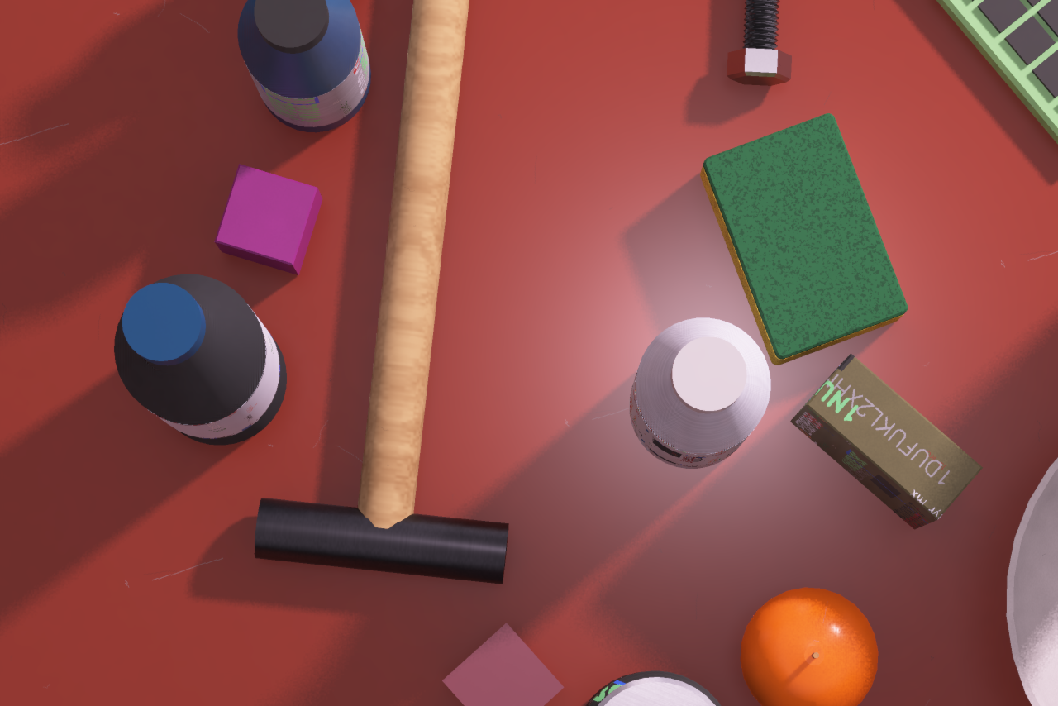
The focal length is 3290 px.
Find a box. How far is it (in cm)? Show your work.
Pixel: (886, 444)
Endpoints: (820, 386), (953, 502)
Size in pixels = √((953 − 820)² + (502 − 386)²) = 176 px
Actual size ≈ 7.4 cm
Distance = focal length × actual size ÷ size in pixels = 3290 × 7.4 ÷ 176 = 138.3 cm
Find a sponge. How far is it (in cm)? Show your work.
Pixel: (803, 239)
Endpoints: (764, 136), (842, 341)
Size in pixels = √((842 − 764)² + (341 − 136)²) = 219 px
Actual size ≈ 9.7 cm
Distance = focal length × actual size ÷ size in pixels = 3290 × 9.7 ÷ 219 = 145.7 cm
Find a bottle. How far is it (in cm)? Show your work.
Pixel: (698, 393)
Endpoints: (646, 349), (748, 435)
Size in pixels = √((748 − 646)² + (435 − 349)²) = 133 px
Actual size ≈ 5.5 cm
Distance = focal length × actual size ÷ size in pixels = 3290 × 5.5 ÷ 133 = 136.1 cm
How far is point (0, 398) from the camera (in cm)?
147.6
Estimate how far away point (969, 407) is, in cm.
147.5
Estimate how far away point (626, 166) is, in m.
1.486
